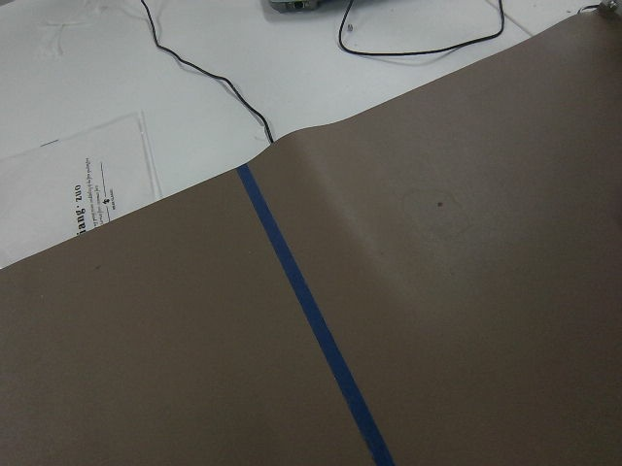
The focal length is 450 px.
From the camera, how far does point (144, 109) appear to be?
59.8 centimetres

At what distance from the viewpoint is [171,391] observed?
0.961 feet

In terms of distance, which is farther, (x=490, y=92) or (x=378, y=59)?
(x=378, y=59)

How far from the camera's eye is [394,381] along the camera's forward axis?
0.276 metres

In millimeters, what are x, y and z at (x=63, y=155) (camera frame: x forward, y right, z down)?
(571, -313, -101)

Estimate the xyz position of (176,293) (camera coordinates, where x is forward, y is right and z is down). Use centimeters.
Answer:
(33.0, -9.9, 4.2)

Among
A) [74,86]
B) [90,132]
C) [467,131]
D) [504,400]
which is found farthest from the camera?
[74,86]

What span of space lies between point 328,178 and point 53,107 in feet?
1.558

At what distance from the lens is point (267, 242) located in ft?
1.121

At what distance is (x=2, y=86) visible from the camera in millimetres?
670

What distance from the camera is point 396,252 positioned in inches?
12.63

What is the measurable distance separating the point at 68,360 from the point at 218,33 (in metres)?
0.522

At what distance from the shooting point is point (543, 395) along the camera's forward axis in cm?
25.9

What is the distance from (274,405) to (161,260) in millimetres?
143

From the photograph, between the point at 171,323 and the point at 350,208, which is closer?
the point at 171,323

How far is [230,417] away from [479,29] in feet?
1.854

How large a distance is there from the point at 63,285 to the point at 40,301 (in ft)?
0.065

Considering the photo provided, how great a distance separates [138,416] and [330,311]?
0.460 ft

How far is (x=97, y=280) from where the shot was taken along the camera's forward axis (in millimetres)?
347

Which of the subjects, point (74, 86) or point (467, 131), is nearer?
point (467, 131)

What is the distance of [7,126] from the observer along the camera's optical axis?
619mm

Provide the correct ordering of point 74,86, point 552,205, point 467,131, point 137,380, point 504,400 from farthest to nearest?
point 74,86
point 467,131
point 552,205
point 137,380
point 504,400

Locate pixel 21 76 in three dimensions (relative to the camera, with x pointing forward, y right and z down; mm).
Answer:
(679, -437, -241)
